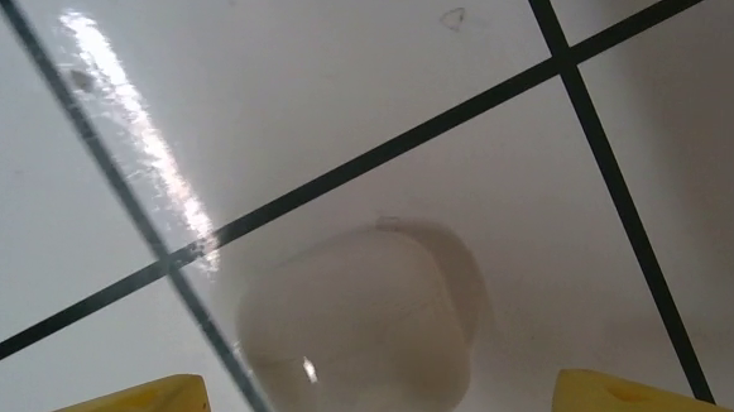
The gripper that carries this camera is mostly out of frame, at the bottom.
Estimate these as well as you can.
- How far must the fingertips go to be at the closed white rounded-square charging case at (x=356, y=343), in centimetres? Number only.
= 1.3
